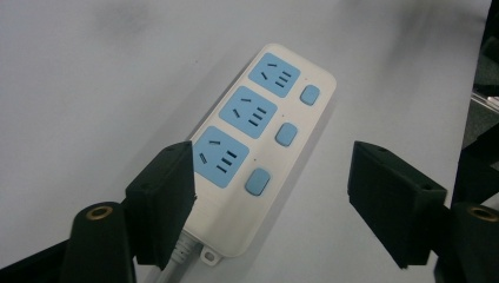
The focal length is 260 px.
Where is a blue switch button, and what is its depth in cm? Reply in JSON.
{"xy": [259, 179], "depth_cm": 17.3}
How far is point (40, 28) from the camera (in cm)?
22.9
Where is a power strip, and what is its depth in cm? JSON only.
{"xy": [250, 138], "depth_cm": 18.4}
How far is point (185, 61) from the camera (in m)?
0.238
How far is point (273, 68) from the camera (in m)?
0.211
